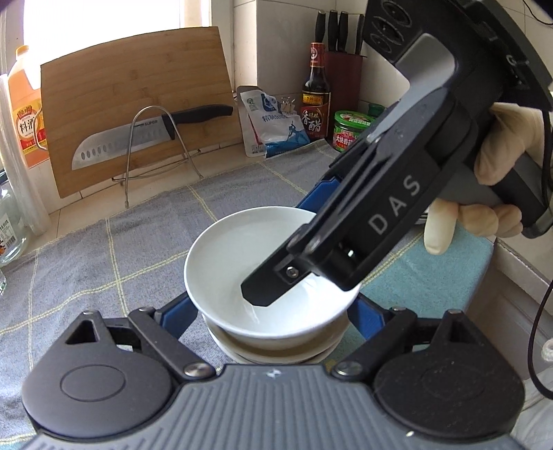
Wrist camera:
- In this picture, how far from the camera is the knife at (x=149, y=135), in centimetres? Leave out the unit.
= 36
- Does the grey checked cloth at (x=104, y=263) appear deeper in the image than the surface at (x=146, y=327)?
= yes
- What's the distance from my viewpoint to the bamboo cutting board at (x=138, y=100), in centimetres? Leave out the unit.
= 34
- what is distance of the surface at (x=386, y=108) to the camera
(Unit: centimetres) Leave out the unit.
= 53
